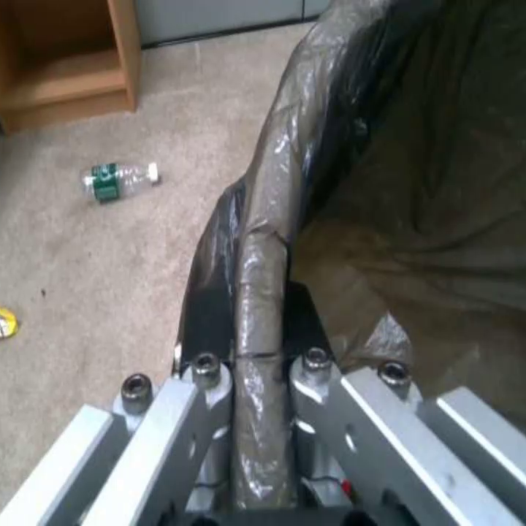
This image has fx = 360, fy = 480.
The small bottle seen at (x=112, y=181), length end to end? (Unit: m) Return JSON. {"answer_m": 0.165}
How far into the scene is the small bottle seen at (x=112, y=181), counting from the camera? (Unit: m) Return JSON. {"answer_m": 0.809}
